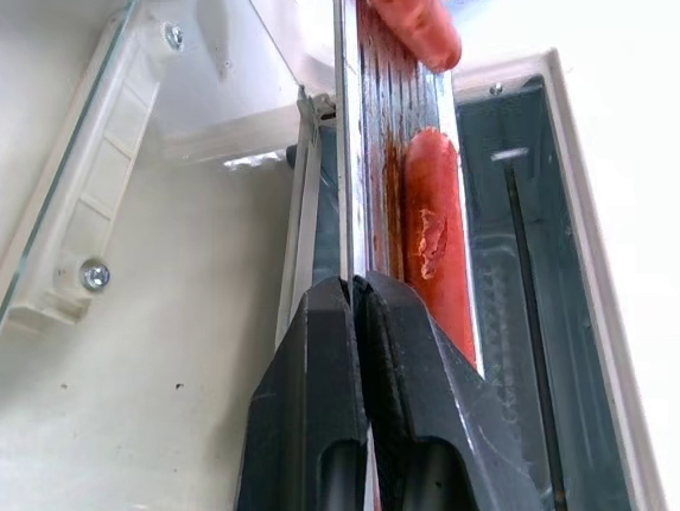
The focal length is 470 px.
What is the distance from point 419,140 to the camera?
0.14m

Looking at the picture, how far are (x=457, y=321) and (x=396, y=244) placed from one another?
26mm

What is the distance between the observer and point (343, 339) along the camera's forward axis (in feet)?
0.23

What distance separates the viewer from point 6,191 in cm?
17.9

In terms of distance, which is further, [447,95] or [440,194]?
[447,95]

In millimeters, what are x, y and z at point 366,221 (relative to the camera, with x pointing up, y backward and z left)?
(8, -108, -6)

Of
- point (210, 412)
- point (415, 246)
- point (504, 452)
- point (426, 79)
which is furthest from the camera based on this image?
point (210, 412)

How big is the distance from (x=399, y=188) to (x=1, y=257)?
15.2 cm

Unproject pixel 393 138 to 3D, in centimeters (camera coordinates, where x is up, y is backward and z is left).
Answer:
(3.6, -14.3, -1.6)

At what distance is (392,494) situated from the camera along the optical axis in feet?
0.21

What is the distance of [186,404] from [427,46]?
21.9 centimetres

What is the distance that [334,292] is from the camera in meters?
0.08

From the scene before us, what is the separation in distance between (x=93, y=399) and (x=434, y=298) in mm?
163

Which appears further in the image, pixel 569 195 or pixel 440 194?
pixel 569 195

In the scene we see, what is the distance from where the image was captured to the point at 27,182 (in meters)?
0.19

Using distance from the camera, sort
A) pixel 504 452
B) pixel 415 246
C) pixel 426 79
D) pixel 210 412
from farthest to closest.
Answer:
pixel 210 412
pixel 426 79
pixel 415 246
pixel 504 452

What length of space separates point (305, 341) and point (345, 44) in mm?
73

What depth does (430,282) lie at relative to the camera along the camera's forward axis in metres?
0.13

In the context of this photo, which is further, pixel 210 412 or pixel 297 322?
pixel 210 412

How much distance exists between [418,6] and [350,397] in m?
0.14

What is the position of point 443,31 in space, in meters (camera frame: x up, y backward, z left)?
(0.082, -0.171, -0.038)

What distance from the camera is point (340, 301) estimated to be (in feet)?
0.26

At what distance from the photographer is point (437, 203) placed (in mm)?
133
